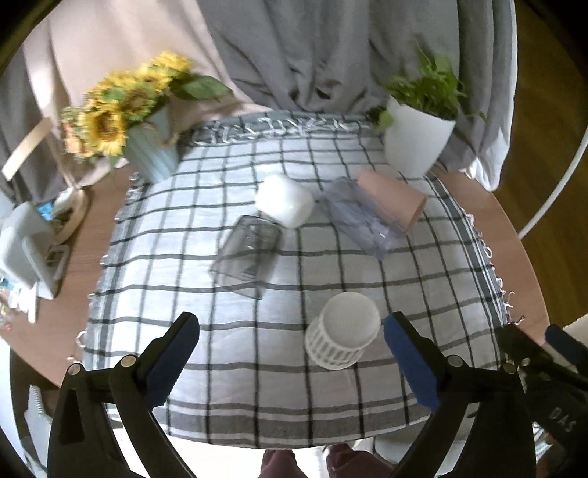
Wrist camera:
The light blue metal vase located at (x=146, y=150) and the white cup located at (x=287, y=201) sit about 31 cm from each other.
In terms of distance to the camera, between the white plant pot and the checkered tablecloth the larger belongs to the white plant pot.
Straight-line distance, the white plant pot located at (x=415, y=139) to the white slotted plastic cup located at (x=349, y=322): 35 cm.
